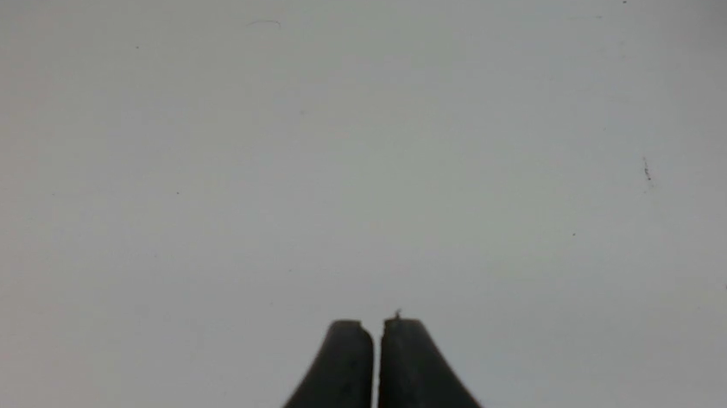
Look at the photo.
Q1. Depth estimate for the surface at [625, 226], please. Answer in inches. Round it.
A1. From where the picture was taken, the surface at [625, 226] is about 13 inches away.

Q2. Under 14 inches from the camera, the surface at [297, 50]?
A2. no

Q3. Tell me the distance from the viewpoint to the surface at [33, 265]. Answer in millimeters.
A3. The surface at [33, 265] appears at a camera distance of 323 millimeters.

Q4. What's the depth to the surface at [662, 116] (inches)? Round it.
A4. In this image, the depth of the surface at [662, 116] is roughly 15 inches.

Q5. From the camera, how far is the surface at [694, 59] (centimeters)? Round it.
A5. The camera is separated from the surface at [694, 59] by 42 centimeters.

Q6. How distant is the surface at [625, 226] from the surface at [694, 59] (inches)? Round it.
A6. Measured in 3D, the distance from the surface at [694, 59] to the surface at [625, 226] is 6 inches.

